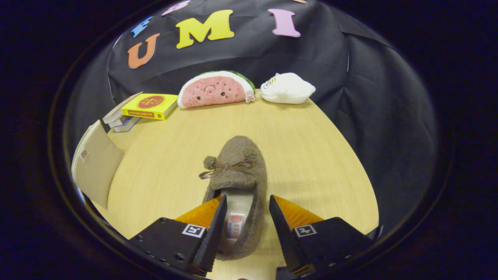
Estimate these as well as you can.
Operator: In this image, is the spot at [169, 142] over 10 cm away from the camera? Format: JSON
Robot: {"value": true}
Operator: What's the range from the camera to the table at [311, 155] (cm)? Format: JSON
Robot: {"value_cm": 23.7}
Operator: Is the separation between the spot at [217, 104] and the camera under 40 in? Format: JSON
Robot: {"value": true}
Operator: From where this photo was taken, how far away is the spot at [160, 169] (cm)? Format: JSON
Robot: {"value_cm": 21.7}
